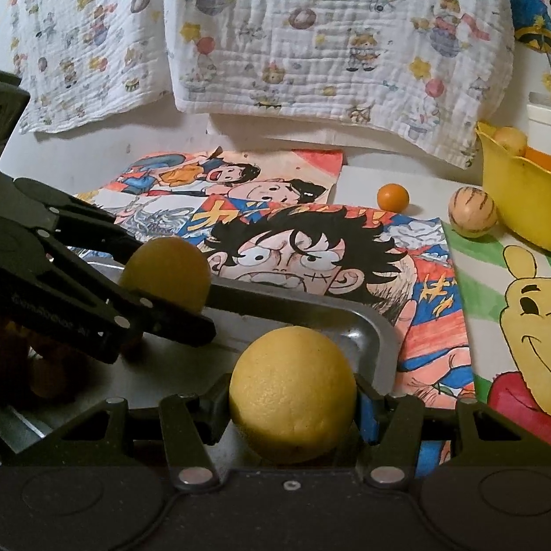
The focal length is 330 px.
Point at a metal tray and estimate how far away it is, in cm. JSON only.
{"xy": [243, 311], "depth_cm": 23.0}
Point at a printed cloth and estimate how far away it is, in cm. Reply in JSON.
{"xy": [418, 70], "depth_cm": 30.7}
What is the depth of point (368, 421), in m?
0.103
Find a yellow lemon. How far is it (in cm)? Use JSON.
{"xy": [292, 384], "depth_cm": 10.6}
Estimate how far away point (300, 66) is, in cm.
35.3
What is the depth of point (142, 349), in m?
0.208
